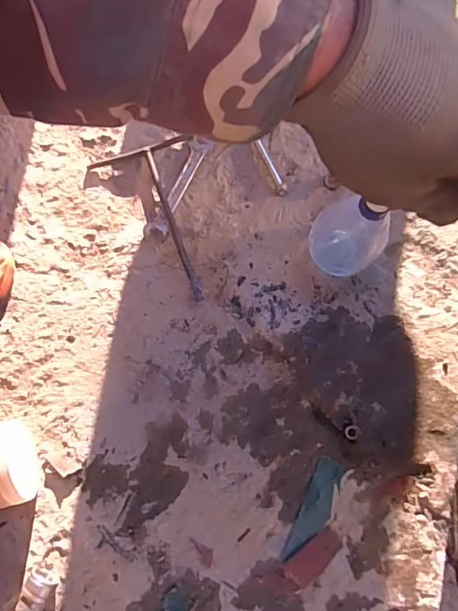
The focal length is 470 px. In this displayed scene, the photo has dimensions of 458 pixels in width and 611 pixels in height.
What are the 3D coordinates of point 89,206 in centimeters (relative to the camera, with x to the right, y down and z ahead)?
(-19.3, -13.8, 62.9)

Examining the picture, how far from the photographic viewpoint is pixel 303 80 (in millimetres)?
184

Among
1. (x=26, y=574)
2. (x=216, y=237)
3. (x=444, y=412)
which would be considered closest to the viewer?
(x=26, y=574)

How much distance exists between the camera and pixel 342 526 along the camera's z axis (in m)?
0.52

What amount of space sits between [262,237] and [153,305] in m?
0.17

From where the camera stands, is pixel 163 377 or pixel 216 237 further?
pixel 216 237

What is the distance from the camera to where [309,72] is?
0.18 metres

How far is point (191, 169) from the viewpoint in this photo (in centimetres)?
64.4

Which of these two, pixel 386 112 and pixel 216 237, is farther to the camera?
pixel 216 237

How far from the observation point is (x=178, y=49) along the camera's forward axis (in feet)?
0.59

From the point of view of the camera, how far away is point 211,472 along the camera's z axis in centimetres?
53.5

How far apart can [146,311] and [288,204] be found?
0.24m

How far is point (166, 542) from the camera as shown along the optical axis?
515 millimetres

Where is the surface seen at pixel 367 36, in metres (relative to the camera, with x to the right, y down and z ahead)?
(0.052, -0.102, 0.175)

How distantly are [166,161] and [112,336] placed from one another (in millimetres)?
264

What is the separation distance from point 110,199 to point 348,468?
1.497 ft

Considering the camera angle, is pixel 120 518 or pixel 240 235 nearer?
pixel 120 518

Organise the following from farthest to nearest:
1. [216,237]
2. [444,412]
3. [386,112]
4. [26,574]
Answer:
[216,237] → [444,412] → [26,574] → [386,112]

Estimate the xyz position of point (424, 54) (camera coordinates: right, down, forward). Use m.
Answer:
(0.078, -0.100, 0.186)

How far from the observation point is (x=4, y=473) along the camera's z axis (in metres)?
0.46

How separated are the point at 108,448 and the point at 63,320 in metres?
0.17

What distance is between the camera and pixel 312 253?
602mm

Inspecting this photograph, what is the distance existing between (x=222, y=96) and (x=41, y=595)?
1.662ft
